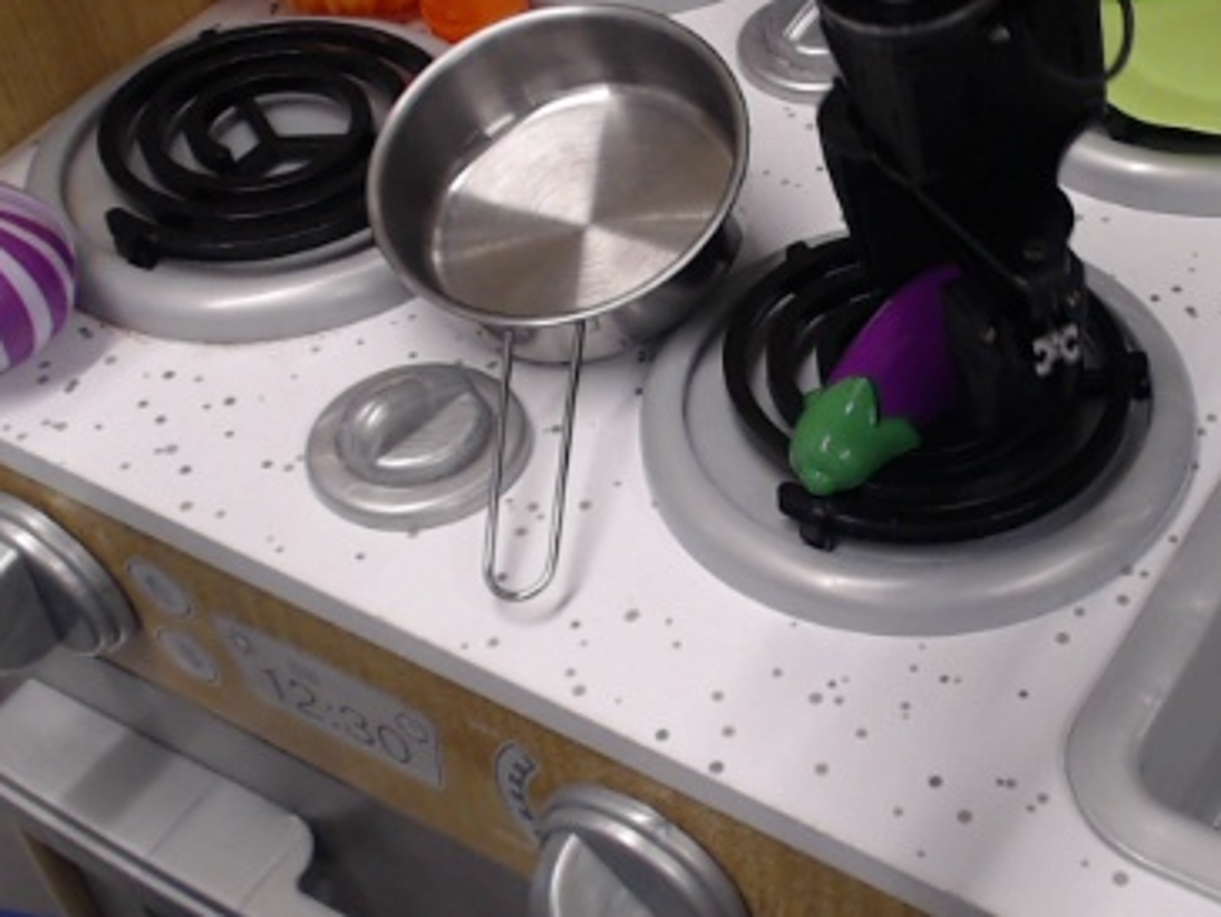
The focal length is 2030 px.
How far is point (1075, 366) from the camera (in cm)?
44.6
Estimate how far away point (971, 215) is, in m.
0.415
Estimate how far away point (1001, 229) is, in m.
0.412
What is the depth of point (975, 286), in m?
0.422
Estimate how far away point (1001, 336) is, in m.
0.423
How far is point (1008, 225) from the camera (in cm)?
41.2
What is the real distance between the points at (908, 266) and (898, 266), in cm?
0.3
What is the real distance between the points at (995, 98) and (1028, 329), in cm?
4.8
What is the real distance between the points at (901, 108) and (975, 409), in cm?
7.4
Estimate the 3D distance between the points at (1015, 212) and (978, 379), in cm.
3.9
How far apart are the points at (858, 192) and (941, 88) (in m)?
0.069
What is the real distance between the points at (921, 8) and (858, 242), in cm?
10.5
